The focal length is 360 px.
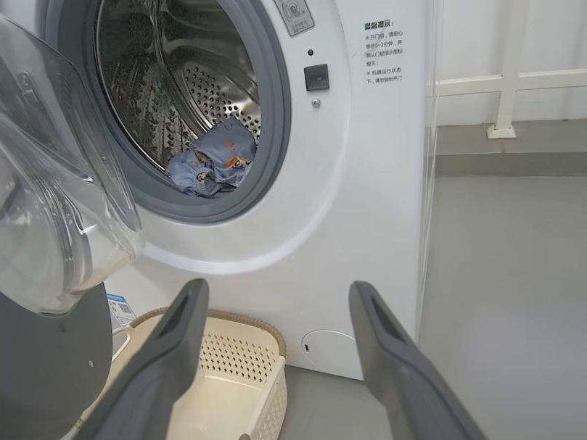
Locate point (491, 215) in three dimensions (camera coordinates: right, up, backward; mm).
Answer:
(484, 8, -899)

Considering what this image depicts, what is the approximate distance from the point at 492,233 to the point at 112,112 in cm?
81.8

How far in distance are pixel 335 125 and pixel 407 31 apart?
0.10 m

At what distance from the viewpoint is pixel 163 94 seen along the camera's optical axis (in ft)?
2.32

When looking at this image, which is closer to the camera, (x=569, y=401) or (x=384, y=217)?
(x=384, y=217)

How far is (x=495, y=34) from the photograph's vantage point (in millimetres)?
1017

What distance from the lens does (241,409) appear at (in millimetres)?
554

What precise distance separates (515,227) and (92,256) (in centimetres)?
88.0

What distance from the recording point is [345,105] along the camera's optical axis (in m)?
0.34

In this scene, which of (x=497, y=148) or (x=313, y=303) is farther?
(x=497, y=148)

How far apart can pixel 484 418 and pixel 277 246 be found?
365mm

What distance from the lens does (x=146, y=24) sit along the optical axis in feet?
2.03

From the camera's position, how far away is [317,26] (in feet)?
1.02

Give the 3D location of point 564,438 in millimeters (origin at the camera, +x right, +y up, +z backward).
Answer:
(342, -277, -445)

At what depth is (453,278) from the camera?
733mm

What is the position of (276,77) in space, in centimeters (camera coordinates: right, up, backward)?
(-1.7, 13.7, -34.5)

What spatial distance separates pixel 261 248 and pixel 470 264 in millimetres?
505

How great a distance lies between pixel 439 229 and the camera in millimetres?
878

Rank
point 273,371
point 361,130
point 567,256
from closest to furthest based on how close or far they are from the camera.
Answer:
point 361,130 → point 273,371 → point 567,256

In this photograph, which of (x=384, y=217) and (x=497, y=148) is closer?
(x=384, y=217)

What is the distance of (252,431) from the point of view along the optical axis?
37.2 cm

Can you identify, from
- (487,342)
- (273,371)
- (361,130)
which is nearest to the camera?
(361,130)

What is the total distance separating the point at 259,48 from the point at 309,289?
11.30 inches
